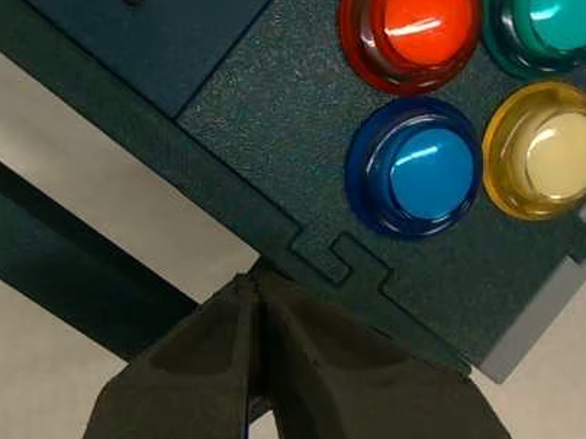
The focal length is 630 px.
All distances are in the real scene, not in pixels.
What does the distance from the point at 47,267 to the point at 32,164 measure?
0.084 meters

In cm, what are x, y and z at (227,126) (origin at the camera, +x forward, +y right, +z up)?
(13.4, -1.4, 2.0)

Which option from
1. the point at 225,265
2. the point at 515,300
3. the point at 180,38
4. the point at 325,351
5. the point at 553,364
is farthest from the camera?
the point at 553,364

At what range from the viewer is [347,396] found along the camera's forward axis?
8.3 cm

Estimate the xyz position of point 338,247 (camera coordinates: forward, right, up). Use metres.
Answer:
(0.150, 0.010, -0.006)

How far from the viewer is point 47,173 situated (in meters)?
0.203

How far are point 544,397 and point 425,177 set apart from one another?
0.196 meters

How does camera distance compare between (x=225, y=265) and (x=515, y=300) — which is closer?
(x=515, y=300)

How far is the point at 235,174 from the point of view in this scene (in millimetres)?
137

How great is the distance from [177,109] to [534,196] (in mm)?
87

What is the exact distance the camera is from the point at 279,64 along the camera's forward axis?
0.440 feet

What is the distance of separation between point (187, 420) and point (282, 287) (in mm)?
52

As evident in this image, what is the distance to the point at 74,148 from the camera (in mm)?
204

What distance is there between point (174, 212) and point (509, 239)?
4.37 inches

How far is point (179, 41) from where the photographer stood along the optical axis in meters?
0.126

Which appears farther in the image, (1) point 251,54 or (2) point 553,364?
(2) point 553,364

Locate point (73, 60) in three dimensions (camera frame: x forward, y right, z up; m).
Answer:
(0.120, -0.044, 0.032)

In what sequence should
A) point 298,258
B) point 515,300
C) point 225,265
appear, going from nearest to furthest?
point 298,258 < point 515,300 < point 225,265

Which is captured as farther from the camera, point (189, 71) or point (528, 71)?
point (528, 71)

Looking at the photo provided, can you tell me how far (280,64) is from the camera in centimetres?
13.4

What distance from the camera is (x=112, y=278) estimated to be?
134 millimetres

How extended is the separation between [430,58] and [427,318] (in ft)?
0.213

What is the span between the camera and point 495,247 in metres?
0.165
